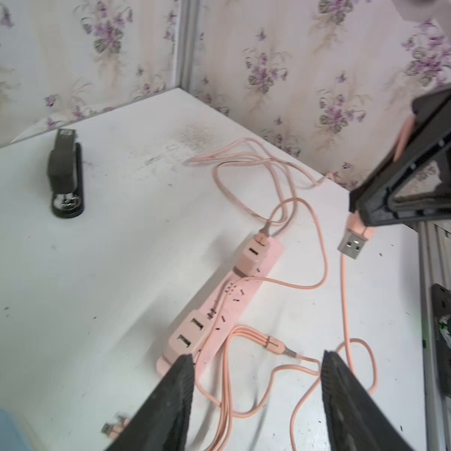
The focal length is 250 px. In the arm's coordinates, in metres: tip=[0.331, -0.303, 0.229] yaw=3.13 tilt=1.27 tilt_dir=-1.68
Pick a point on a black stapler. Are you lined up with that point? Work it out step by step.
Black stapler: at (65, 173)
Going straight down, the gripper lands at: (195, 444)
Offset right in the image ~ -0.209 m
Offset up in the image ~ 0.232 m
Image right, in the arm's axes = (cos(yaw), sin(yaw)) = (cos(3.13), sin(3.13)) = (-1.000, 0.012)
Image up, in the arm's axes = (-sin(yaw), cos(yaw)) = (-0.012, -1.000)
Move = offset right * image right + offset up * image up = -0.209 * (-1.000, 0.012) + 0.232 * (-0.012, -1.000) = (0.206, -0.235) m
New position = tip + move = (0.331, -0.303) + (0.206, -0.235) = (0.537, -0.538) m
Length of the move = sqrt(0.206**2 + (-0.235)**2) = 0.313 m
Lined up (within 0.02 m)? 0.313 >= 0.02, so no
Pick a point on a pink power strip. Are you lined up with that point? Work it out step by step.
Pink power strip: at (242, 292)
Going straight down, the gripper lands at: (195, 444)
Offset right in the image ~ 0.032 m
Offset up in the image ~ 0.141 m
Image right, in the arm's axes = (cos(yaw), sin(yaw)) = (cos(3.13), sin(3.13)) = (-1.000, 0.012)
Image up, in the arm's axes = (-sin(yaw), cos(yaw)) = (-0.012, -1.000)
Move = offset right * image right + offset up * image up = 0.032 * (-1.000, 0.012) + 0.141 * (-0.012, -1.000) = (-0.034, -0.141) m
New position = tip + move = (0.331, -0.303) + (-0.034, -0.141) = (0.297, -0.444) m
Length of the move = sqrt((-0.034)**2 + (-0.141)**2) = 0.145 m
Lined up (within 0.02 m)? 0.145 >= 0.02, so no
